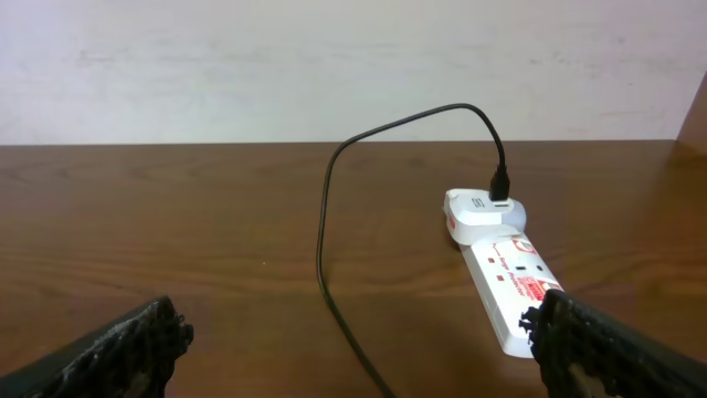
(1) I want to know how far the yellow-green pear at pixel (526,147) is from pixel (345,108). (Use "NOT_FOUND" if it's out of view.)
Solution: NOT_FOUND
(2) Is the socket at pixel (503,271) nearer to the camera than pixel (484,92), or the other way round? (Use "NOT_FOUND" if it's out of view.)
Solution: Between pixel (484,92) and the socket at pixel (503,271), the one closer to the camera is the socket at pixel (503,271).
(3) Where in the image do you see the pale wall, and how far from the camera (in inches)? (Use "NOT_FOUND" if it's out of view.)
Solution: (330,66), 21.8in
